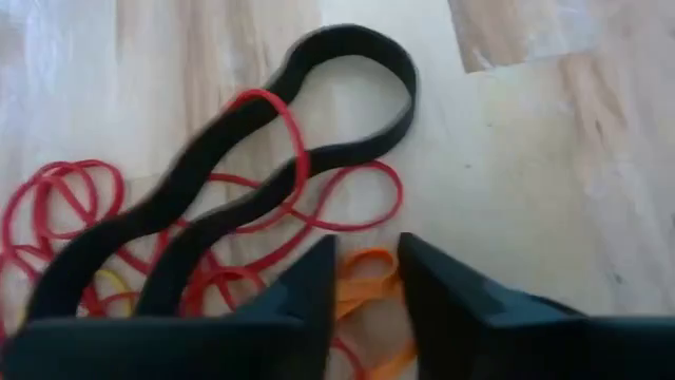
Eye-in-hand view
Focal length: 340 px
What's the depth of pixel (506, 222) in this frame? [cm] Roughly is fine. about 10 cm
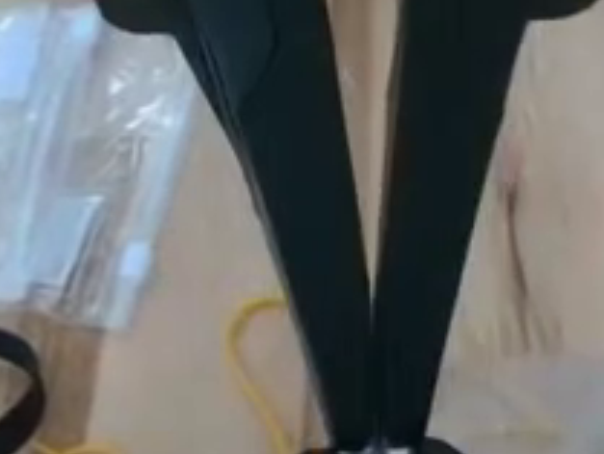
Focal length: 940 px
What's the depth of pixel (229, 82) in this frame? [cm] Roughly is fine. about 10 cm
